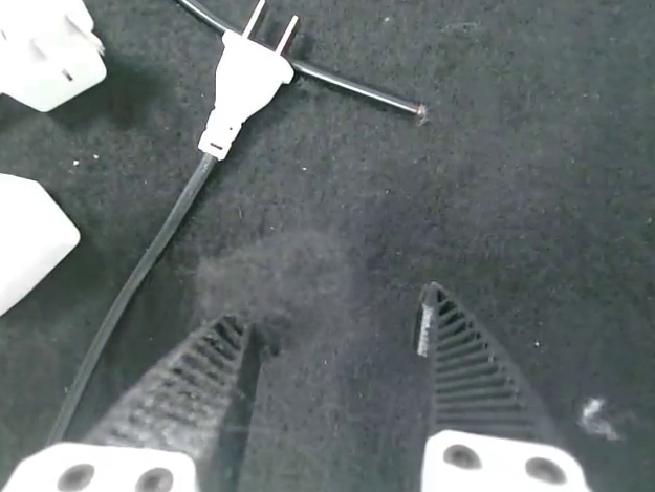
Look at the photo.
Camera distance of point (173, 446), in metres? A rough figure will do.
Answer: Approx. 0.08 m
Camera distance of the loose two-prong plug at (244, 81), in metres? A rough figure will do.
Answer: Approx. 0.16 m
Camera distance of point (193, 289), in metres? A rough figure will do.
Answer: Approx. 0.17 m
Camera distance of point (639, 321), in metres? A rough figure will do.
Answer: Approx. 0.15 m
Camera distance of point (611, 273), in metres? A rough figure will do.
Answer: Approx. 0.15 m
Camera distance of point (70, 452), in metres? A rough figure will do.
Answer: Approx. 0.08 m
